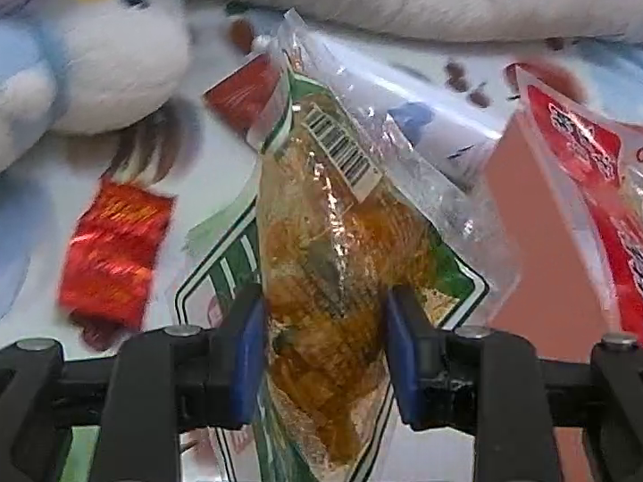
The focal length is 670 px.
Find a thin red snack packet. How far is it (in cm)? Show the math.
Position in the image: (113, 247)
Edge pixels: (70, 240), (155, 263)
Size in the image = sqrt((155 - 70)^2 + (263 - 240)^2) = 88 px
True size ≈ 5.5 cm
Distance from the camera = focal length * true size / size in the image = 670 * 5.5 / 88 = 41.9 cm
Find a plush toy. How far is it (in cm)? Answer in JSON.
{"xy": [98, 50], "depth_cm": 41.0}
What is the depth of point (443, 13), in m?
0.631
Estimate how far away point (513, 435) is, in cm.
7.2
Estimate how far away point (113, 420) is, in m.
0.075
